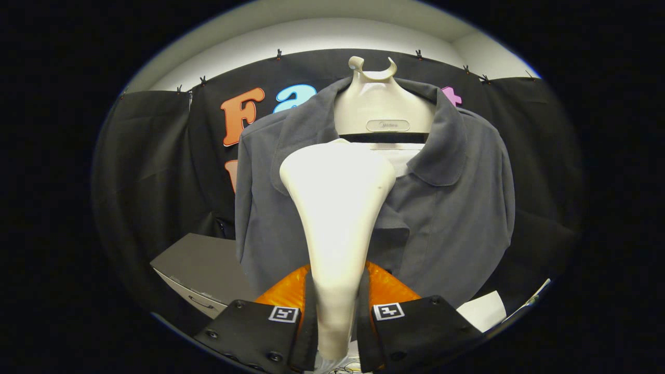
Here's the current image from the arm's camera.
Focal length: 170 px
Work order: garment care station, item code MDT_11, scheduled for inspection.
Query: depth of the jacket at x=447, y=208 relative to the steamer at x=337, y=208, how much more
Result: Approximately 6.8 centimetres
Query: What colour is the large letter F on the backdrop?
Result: The large letter F is orange.
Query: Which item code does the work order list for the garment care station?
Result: The work order lists item code MDT_11.
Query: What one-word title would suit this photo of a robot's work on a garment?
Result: Laundry
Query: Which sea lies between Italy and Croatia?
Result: The Adriatic Sea lies between Italy and Croatia.
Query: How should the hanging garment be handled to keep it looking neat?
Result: Hold it gently and smooth the fabric so that it doesn't crease.
Query: Is the spot at pixel x=341, y=278 further back in the scene than the spot at pixel x=203, y=221? (yes/no)
Result: No
